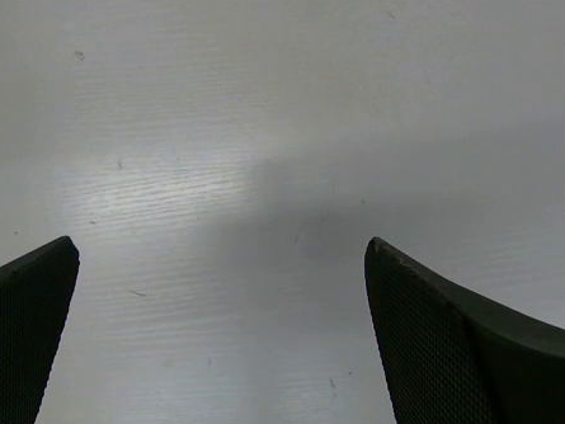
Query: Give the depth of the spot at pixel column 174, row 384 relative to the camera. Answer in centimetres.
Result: Approx. 34.3 centimetres.
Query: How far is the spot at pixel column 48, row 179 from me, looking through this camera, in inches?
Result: Approx. 13.2 inches.
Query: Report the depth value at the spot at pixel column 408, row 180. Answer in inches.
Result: Approx. 13.6 inches.
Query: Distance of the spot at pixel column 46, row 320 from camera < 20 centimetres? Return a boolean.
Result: True
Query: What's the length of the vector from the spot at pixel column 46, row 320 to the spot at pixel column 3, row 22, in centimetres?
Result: Approx. 29.8 centimetres.
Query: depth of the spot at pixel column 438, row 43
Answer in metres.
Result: Approx. 0.342 metres.
